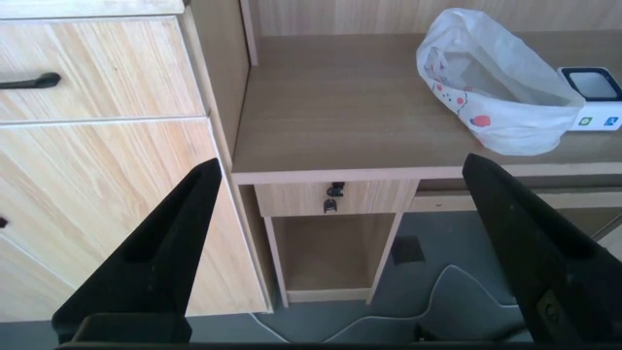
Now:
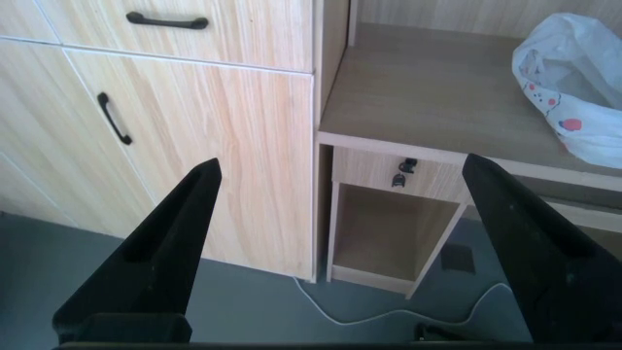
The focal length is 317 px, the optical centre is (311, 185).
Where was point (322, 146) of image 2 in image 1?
[241, 186]
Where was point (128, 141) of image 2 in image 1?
[3, 223]
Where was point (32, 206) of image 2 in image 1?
out of view
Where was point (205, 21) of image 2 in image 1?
[55, 77]
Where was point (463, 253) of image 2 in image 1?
[410, 244]
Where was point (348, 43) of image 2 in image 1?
[251, 63]
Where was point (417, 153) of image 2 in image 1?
[342, 176]
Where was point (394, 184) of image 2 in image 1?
[326, 209]
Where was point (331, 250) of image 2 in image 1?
[281, 278]
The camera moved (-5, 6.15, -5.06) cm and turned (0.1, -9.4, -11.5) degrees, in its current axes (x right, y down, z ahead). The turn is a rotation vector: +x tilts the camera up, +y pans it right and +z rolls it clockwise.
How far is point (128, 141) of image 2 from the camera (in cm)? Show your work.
Match in image 1: (3, 223)
Lens distortion: small
With the camera's turn undone = (3, 223) rotated by (-0.1, 9.4, 11.5) degrees = (89, 169)
Parallax in x = 89 − 128 = -39 px
Pixels from centre = 89 − 311 = -222 px
Depth = (focal length × move right − pixels from centre × move ahead) / parallax = (317 × (-5) − (-222) × (-5.06)) / (-39) = (-1585 − 1123.32) / (-39) = -2708.32 / (-39) = 69.4 cm
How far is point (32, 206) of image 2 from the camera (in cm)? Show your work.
Match in image 1: out of view, so can't triangulate
Depth ≈ 109.3 cm
